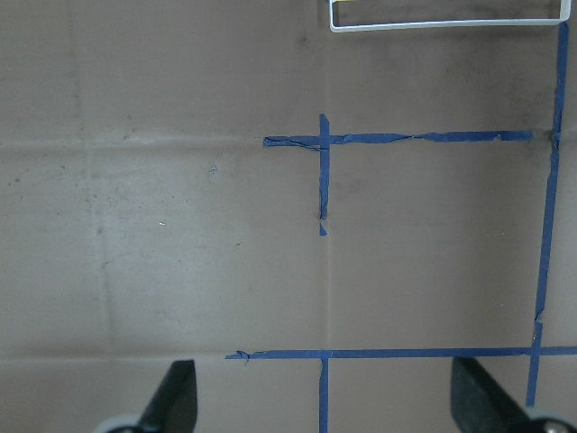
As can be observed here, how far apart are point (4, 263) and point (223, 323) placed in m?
0.252

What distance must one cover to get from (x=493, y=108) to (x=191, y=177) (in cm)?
31.9

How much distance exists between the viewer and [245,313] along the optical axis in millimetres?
471

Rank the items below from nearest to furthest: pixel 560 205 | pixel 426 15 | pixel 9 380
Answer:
pixel 426 15 → pixel 560 205 → pixel 9 380

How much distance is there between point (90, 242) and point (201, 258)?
0.122 meters

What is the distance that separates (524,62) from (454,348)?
31.2 cm

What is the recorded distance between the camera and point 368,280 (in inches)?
18.16

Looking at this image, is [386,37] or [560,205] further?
[560,205]

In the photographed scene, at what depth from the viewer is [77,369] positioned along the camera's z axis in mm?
487

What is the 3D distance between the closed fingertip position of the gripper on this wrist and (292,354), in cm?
33.5

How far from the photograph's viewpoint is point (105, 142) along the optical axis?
43.8cm

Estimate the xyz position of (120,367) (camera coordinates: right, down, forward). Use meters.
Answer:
(-0.197, 0.175, 0.486)

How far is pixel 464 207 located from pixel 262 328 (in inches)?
10.11

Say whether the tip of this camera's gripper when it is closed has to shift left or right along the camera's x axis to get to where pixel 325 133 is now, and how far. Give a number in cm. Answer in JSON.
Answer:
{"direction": "right", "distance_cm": 2.4}

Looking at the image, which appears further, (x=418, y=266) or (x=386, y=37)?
(x=418, y=266)

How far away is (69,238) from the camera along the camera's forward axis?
1.503 ft

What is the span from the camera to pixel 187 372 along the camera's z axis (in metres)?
0.136

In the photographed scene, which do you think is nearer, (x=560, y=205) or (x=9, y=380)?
(x=560, y=205)

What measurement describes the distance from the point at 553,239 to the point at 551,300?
0.070 meters

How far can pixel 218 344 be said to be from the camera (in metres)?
0.478

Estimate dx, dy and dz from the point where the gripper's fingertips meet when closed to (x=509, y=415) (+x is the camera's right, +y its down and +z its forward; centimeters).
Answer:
(4.6, -0.5, -5.0)

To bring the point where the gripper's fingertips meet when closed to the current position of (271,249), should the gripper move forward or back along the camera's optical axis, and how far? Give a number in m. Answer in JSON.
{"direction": "forward", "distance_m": 0.297}

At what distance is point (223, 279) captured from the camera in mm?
464

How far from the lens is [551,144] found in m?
0.431

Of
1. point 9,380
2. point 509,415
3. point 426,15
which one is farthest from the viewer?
point 9,380

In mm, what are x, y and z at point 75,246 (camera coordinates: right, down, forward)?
(-236, 33, 460)

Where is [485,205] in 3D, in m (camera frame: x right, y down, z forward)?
(0.206, -0.012, 0.444)
